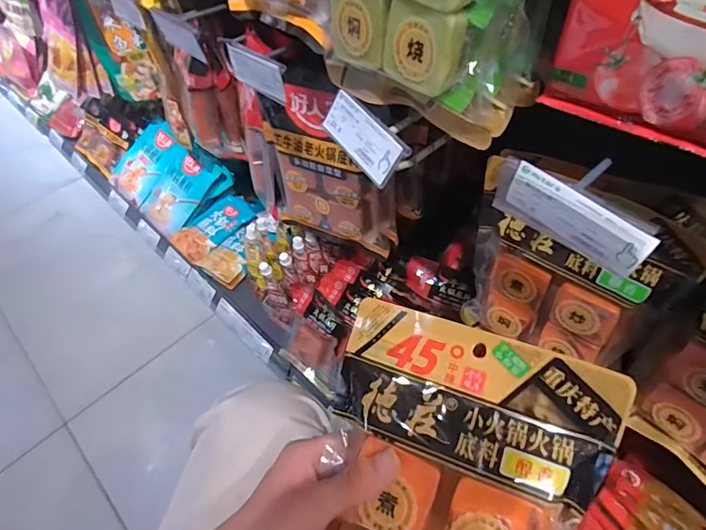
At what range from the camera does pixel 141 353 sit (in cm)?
121.3

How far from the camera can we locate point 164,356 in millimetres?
1078

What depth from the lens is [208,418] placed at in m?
0.40

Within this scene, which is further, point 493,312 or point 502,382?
point 493,312

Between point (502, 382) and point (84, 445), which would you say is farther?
point (84, 445)

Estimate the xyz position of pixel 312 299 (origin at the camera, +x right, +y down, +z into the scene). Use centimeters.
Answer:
(-6.9, 5.9, 77.5)

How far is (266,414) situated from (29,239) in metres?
1.30

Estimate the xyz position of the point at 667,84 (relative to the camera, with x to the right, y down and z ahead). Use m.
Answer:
(0.180, -0.103, 0.261)

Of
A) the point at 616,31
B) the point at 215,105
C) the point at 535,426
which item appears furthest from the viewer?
the point at 215,105

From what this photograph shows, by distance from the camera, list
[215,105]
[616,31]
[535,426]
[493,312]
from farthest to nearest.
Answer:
1. [215,105]
2. [493,312]
3. [535,426]
4. [616,31]

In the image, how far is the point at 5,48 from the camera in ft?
5.18

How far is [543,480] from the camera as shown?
286 mm

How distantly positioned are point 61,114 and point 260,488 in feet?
5.23

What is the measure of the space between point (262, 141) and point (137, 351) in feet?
2.64

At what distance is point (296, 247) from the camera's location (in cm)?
80.0

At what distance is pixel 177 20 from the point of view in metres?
0.58

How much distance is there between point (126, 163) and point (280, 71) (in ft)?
3.00

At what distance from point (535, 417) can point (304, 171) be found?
17.92 inches

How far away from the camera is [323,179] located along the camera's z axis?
0.64 metres

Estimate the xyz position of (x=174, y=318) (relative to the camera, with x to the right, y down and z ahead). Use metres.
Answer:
(-0.491, 0.149, 1.259)

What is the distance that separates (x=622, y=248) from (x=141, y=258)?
126.1 centimetres

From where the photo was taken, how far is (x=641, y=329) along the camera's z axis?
0.43m

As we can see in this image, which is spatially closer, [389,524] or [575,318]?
[389,524]
